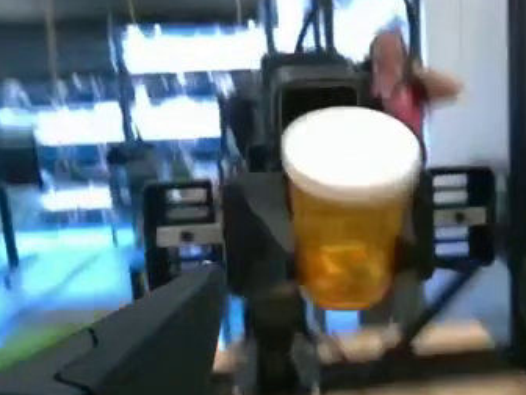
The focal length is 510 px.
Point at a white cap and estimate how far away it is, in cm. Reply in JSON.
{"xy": [353, 160], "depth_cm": 15.7}
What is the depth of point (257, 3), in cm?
385.8
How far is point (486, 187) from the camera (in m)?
0.272
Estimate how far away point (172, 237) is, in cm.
24.6
